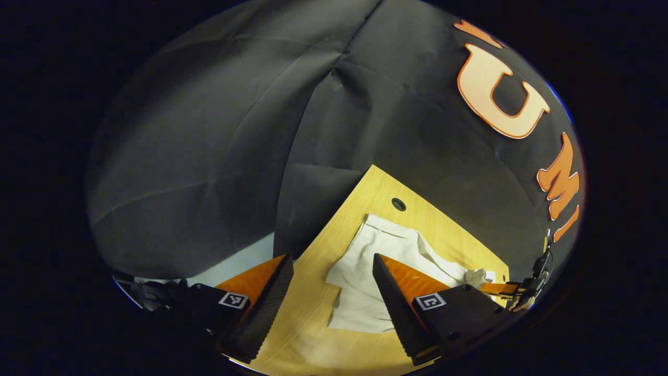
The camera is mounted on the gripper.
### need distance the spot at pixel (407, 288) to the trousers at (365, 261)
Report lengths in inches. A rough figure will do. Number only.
7

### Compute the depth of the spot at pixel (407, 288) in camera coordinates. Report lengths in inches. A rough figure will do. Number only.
3

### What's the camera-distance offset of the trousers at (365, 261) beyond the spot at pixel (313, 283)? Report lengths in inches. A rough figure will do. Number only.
2

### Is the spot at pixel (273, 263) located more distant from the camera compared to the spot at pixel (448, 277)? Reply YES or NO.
NO

